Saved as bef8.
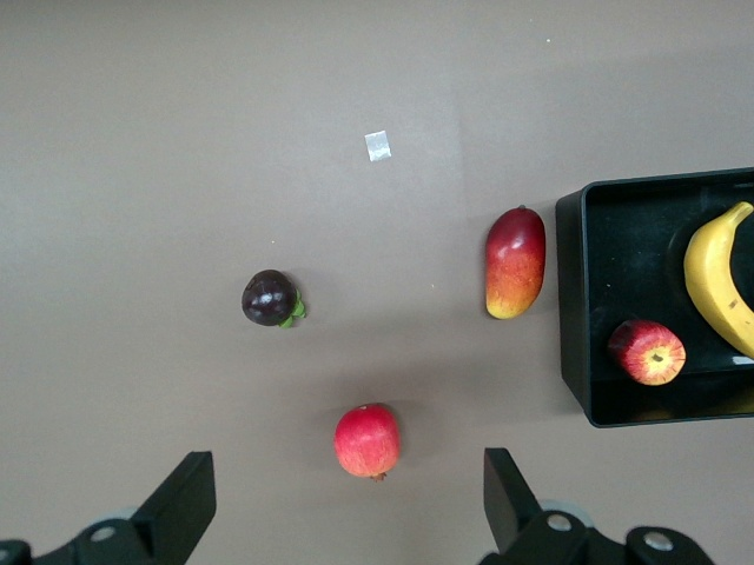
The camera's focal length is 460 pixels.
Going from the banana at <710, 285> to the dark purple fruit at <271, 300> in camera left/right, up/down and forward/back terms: 473 millimetres to the left, 16 millimetres down and 4 millimetres back.
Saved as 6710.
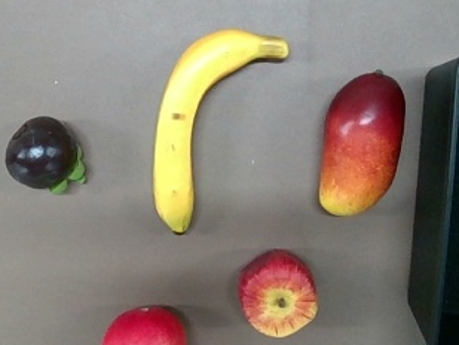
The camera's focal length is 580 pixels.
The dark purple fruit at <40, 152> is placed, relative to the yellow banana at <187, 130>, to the left in this shot.
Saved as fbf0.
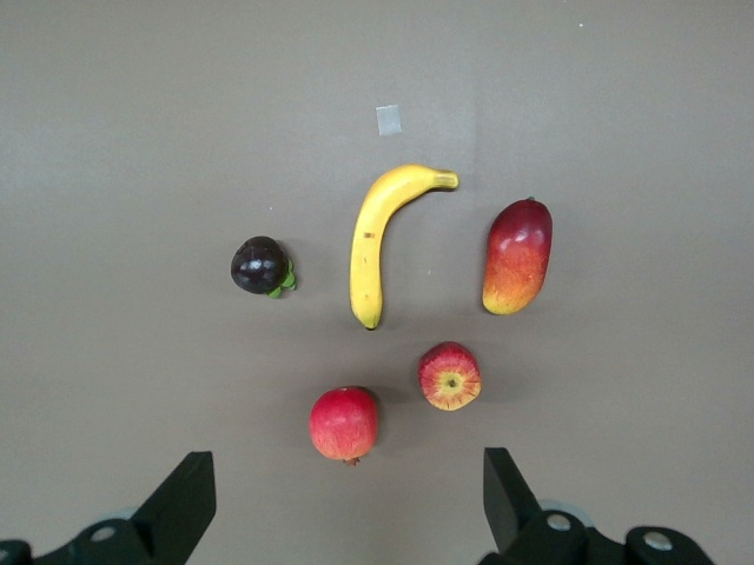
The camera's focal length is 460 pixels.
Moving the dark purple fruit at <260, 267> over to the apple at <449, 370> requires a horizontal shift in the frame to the right.
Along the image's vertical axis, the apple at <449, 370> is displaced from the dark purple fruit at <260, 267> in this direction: down.
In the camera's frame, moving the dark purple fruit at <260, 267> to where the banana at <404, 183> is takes 148 millimetres to the right, 86 millimetres up and 5 millimetres back.
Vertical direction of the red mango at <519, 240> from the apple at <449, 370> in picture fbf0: up
